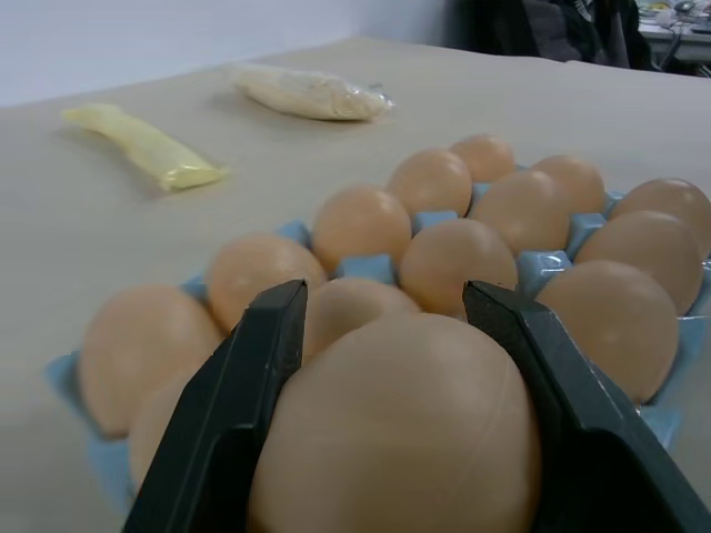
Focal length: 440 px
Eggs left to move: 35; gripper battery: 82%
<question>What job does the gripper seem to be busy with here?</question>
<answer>It seems to be picking an egg from a tray or placing one into it.</answer>
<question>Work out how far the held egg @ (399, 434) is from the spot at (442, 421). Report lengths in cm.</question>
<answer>0.6 centimeters</answer>
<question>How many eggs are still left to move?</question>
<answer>35 eggs</answer>
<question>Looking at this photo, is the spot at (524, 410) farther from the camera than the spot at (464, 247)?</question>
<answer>no</answer>
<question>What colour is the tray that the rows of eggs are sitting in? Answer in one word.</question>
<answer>Blue</answer>
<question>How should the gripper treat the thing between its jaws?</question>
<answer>Gently, without squeezing hard</answer>
